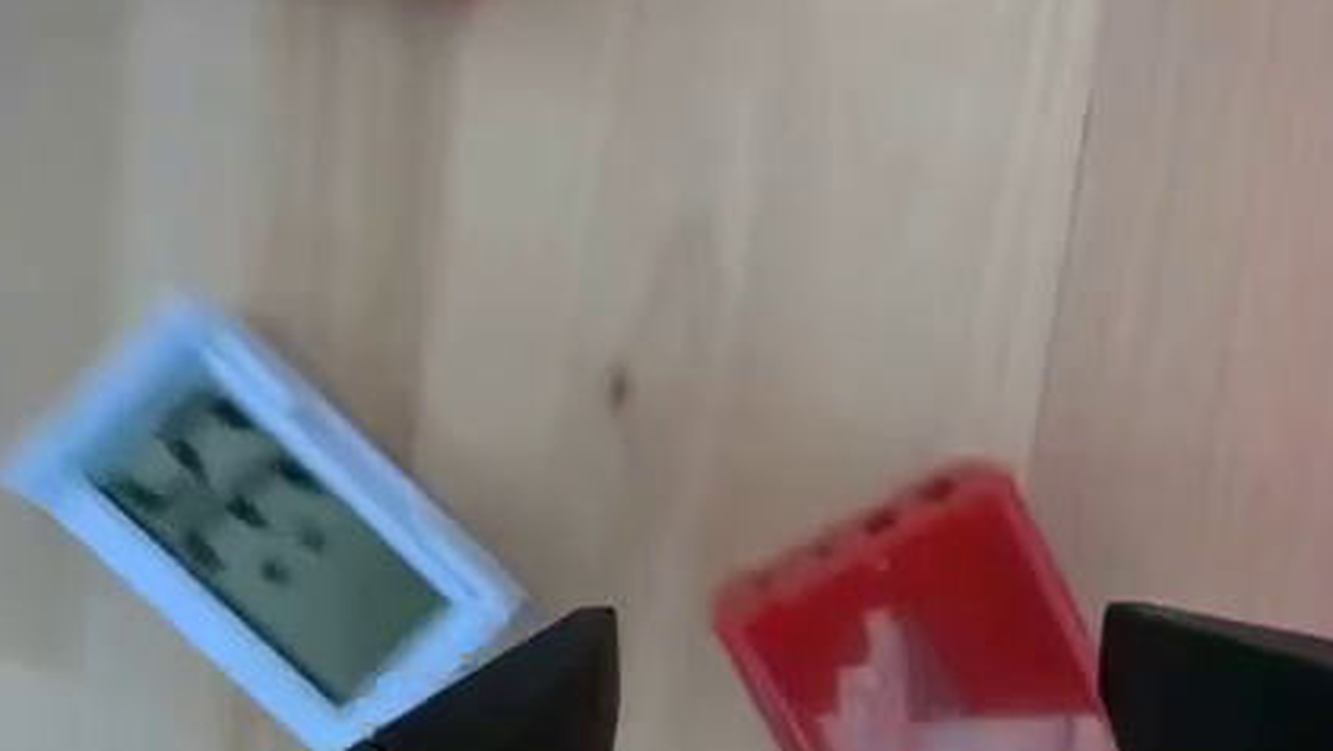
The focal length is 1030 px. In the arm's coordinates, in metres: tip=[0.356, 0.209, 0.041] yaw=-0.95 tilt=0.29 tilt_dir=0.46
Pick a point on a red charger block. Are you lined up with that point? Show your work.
Red charger block: at (903, 638)
Going straight down, the gripper lands at: (840, 588)
Error right in the picture ≈ 0.009 m
Error up in the picture ≈ -0.008 m
Picture right, in the arm's axes = (cos(yaw), sin(yaw)) = (cos(-0.95), sin(-0.95)) = (0.582, -0.813)
Picture up, in the arm's axes = (-sin(yaw), cos(yaw)) = (0.813, 0.582)
Move = error right × picture right + error up × picture up = 0.009 × (0.582, -0.813) + (-0.008) × (0.813, 0.582) = (-0.001, -0.012) m
New position = tip + move = (0.356, 0.209) + (-0.001, -0.012) = (0.355, 0.197) m
Distance to move = √((-0.001)² + (-0.012)²) = 0.012 m
Lined up (within 0.02 m)? 0.012 < 0.02, so yes
